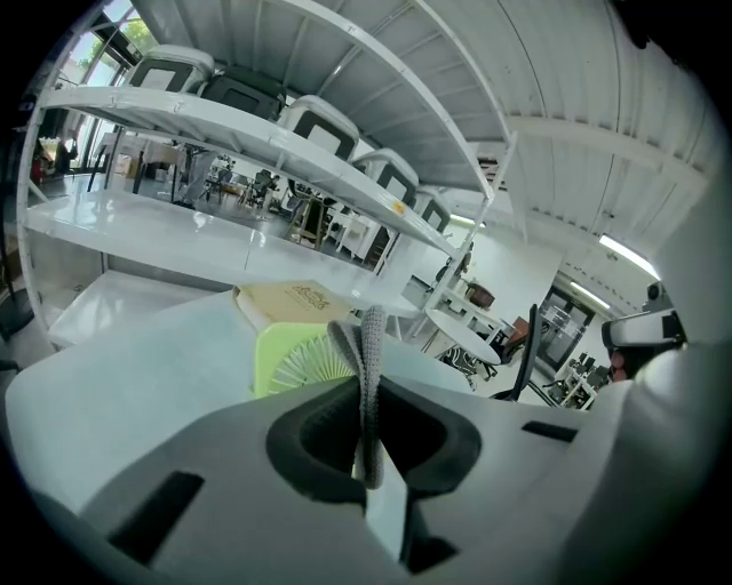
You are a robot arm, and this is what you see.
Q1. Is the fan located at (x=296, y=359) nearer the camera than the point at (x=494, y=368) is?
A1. yes

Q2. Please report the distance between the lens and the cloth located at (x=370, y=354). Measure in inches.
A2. 3.7 inches

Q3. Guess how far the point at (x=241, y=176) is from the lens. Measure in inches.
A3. 135.0 inches

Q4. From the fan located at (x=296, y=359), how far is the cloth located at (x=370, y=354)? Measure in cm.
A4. 6.9 centimeters

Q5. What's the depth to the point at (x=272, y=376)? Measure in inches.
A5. 4.4 inches

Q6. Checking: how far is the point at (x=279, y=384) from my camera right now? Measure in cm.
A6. 11.3 centimeters

